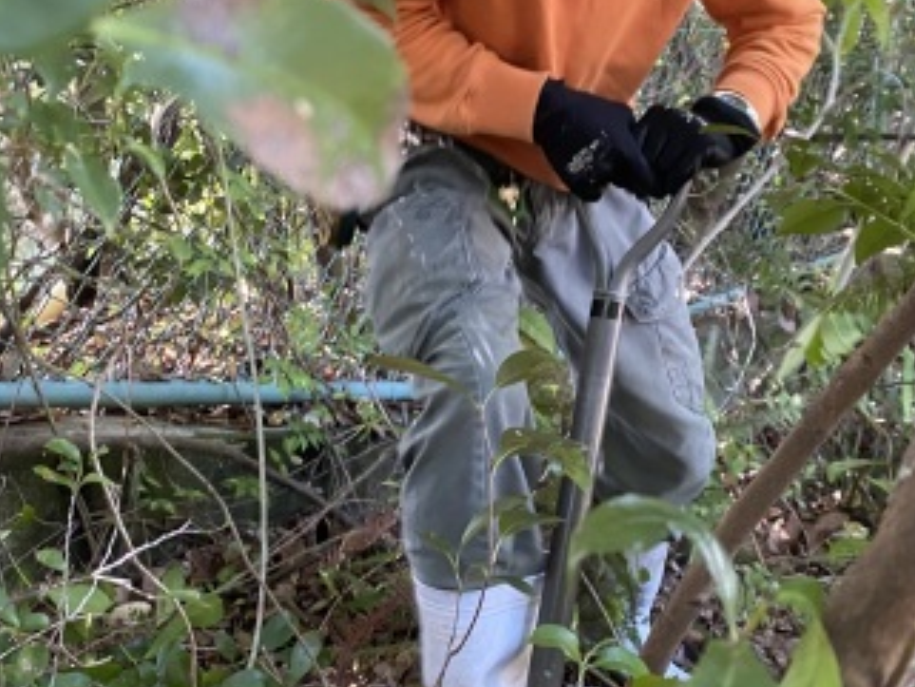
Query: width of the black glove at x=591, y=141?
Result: 0.11 meters
